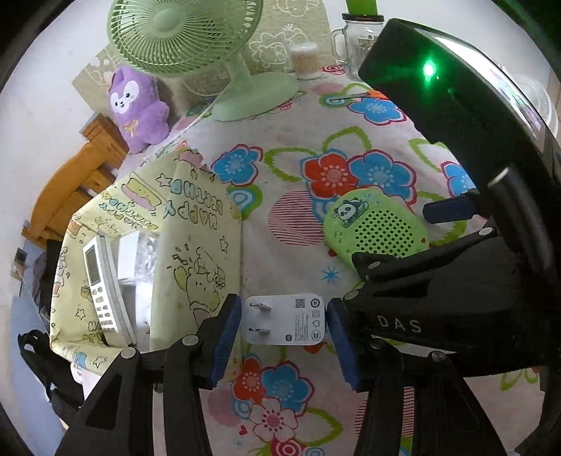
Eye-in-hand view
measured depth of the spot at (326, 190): 20 centimetres
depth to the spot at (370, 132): 22 centimetres
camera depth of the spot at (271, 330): 10 centimetres
